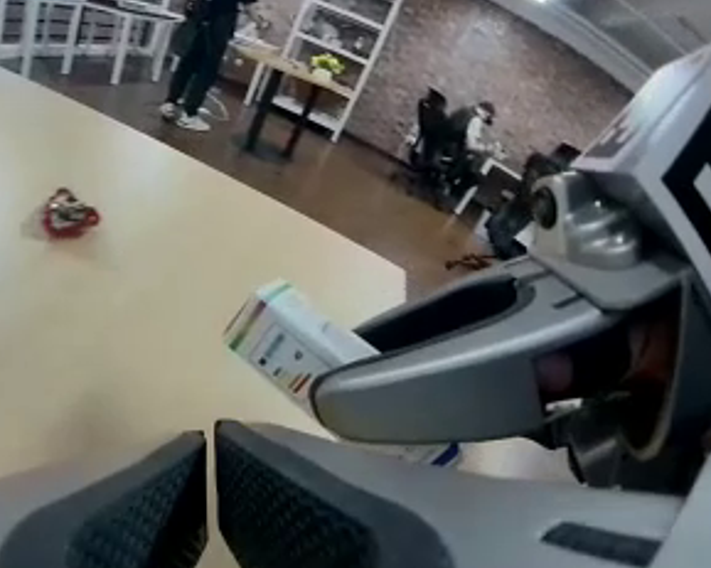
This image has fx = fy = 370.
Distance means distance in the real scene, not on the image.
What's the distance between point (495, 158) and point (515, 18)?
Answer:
around 5.8 feet
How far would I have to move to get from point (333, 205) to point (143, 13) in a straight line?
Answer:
around 8.3 feet
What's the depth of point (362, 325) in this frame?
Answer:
around 0.7 feet
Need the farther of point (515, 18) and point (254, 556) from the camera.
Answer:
point (515, 18)
